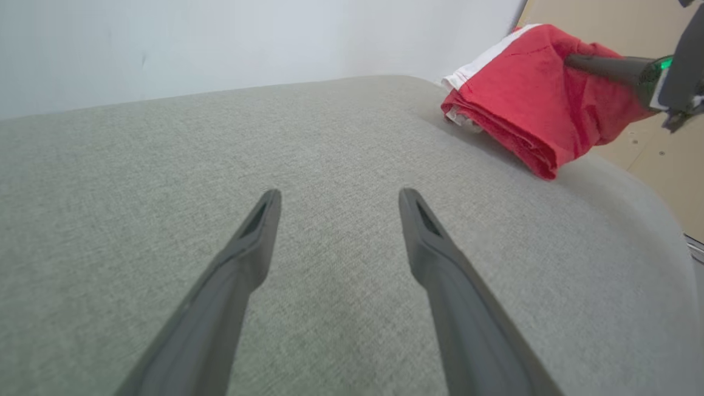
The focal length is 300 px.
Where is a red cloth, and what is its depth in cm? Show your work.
Position in the image: (553, 111)
Opposite edges: (507, 47), (580, 156)
Apparent size = √((580 - 507)² + (156 - 47)²) = 131 px
Actual size ≈ 13.2 cm
Distance = focal length · actual size / apparent size = 300 · 13.2 / 131 = 30.2 cm
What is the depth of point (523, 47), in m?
0.305
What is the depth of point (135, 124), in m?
0.225
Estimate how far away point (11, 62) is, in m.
0.304
